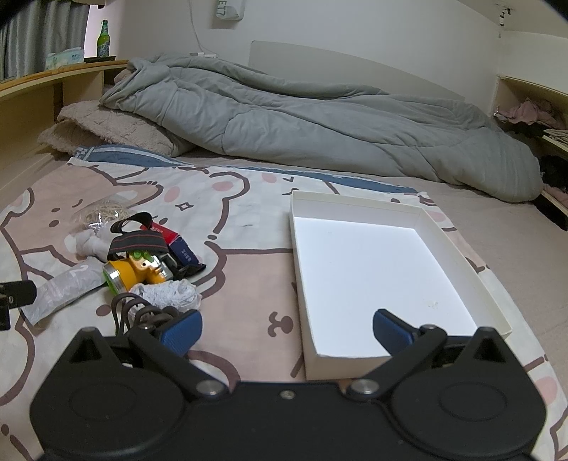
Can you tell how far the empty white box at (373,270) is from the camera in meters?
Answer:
About 0.388 metres
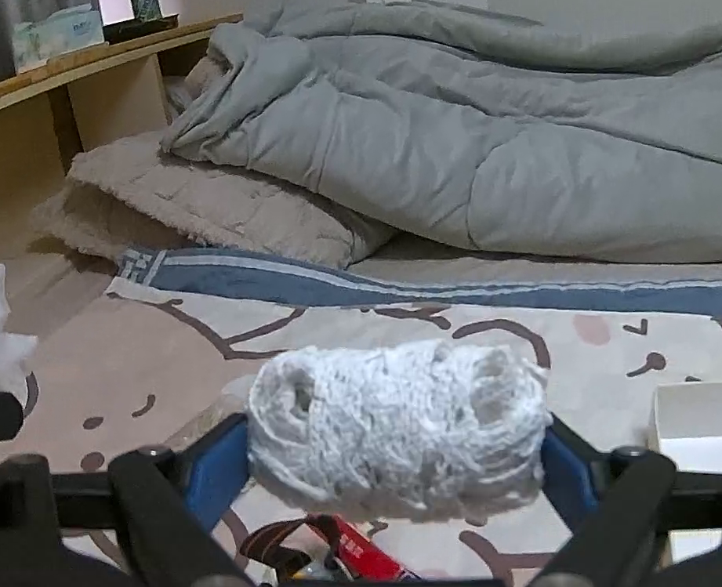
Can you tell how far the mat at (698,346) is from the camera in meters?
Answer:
About 0.461 metres
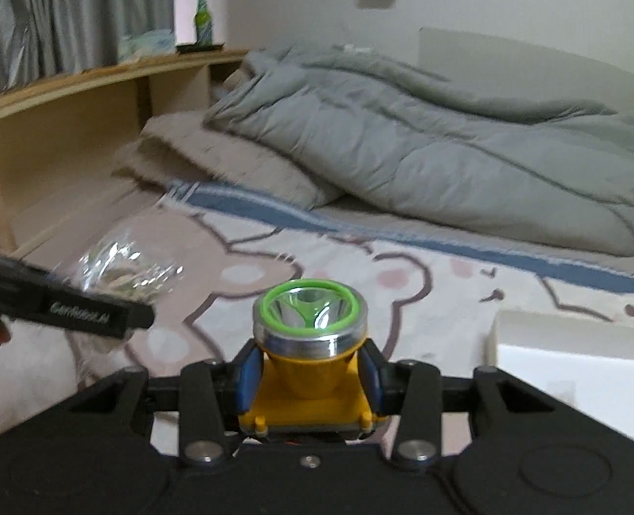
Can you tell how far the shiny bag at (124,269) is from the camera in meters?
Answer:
About 0.238 metres
